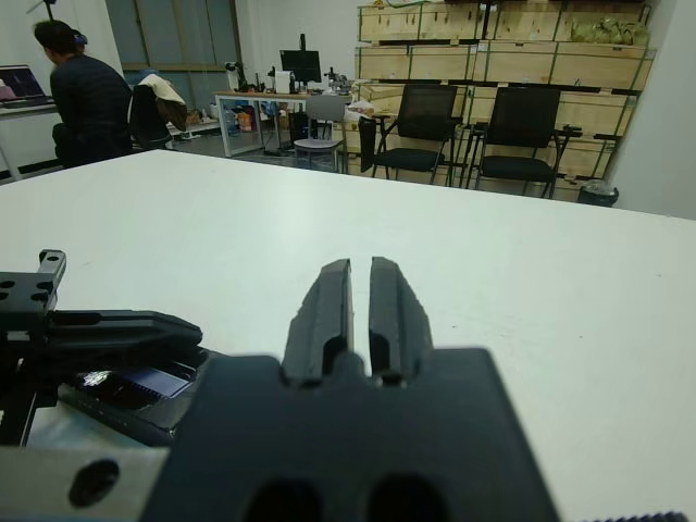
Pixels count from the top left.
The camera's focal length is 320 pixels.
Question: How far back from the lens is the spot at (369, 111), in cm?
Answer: 282 cm

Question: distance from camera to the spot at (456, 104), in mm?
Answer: 2632 mm

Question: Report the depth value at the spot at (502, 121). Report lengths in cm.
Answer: 231 cm

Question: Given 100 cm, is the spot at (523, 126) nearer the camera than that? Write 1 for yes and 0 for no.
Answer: 0

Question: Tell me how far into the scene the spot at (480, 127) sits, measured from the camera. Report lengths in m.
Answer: 2.43 m

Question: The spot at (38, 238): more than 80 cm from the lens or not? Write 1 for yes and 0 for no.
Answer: 0

